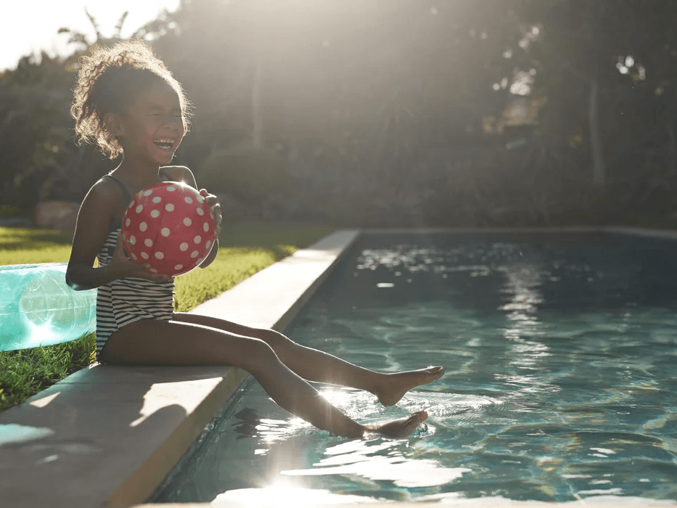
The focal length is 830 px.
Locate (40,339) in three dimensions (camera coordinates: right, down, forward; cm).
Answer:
(-205, 59, 564)

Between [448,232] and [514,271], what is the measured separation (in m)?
11.6

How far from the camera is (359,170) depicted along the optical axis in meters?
36.0

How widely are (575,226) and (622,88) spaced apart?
26.0 feet

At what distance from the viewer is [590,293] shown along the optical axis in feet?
40.5

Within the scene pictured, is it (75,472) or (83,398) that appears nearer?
(75,472)

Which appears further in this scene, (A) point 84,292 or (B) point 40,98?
(B) point 40,98

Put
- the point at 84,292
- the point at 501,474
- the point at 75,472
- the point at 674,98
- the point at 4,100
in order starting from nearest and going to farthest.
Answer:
the point at 75,472
the point at 501,474
the point at 84,292
the point at 674,98
the point at 4,100

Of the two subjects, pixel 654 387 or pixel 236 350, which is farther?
pixel 654 387

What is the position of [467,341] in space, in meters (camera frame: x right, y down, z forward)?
(1.28, 0.87, 8.28)

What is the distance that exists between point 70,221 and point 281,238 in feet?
31.6

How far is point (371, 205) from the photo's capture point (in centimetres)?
3091

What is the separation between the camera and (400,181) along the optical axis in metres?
34.0

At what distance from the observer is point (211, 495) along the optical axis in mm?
3699

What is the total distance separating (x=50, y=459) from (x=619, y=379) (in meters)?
4.51

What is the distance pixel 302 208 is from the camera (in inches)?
1308

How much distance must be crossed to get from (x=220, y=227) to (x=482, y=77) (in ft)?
108

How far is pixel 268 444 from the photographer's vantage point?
14.9 feet

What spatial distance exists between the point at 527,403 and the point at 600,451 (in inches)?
44.0

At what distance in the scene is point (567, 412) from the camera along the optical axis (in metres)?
5.27

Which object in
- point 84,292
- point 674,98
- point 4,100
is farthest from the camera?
point 4,100

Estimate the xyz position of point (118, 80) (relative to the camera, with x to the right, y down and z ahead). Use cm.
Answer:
(-125, -99, 466)

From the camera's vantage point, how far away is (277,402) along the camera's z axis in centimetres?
423
